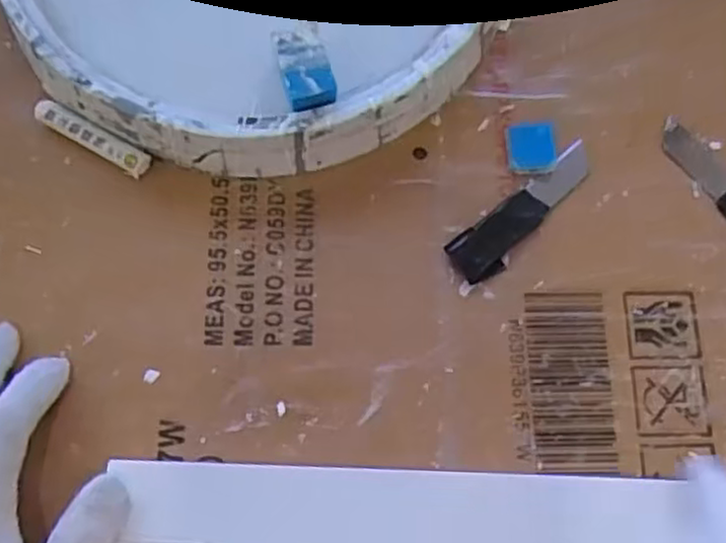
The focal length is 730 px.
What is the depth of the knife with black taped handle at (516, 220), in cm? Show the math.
Edges: (453, 267), (587, 160)
True span ≈ 9.3 cm
Span in pixels = √((587 - 453)² + (267 - 160)²) = 171 px
Distance = focal length · true span / span in pixels = 730 · 9.3 / 171 = 39.7 cm
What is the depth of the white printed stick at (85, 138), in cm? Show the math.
Edges: (36, 103), (148, 170)
True span ≈ 7.0 cm
Span in pixels = √((148 - 36)² + (170 - 103)²) = 131 px
Distance = focal length · true span / span in pixels = 730 · 7.0 / 131 = 39.0 cm
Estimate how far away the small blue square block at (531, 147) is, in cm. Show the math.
Edges: (532, 121), (532, 173)
True span ≈ 2.9 cm
Span in pixels = 173 - 121 = 52 px
Distance = focal length · true span / span in pixels = 730 · 2.9 / 52 = 40.7 cm
